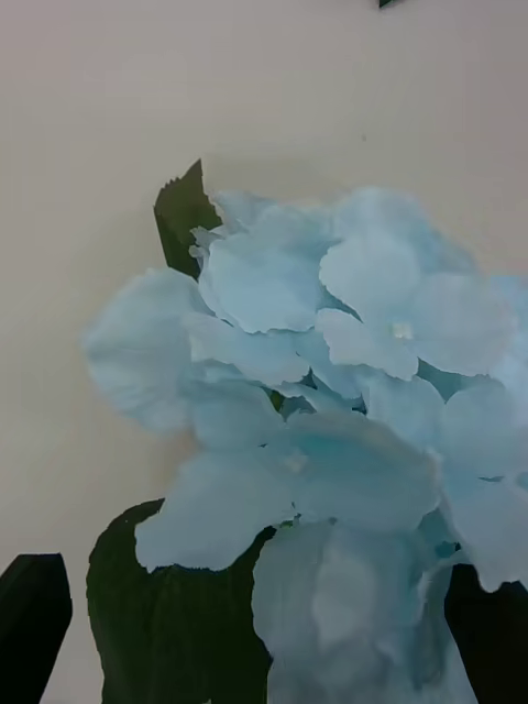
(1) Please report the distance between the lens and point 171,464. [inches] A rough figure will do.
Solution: approximately 7 in
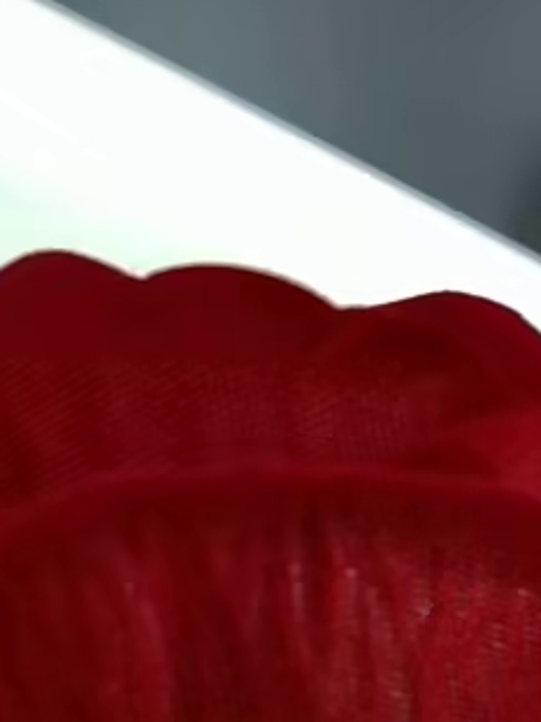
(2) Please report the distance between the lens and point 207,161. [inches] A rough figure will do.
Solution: approximately 15 in
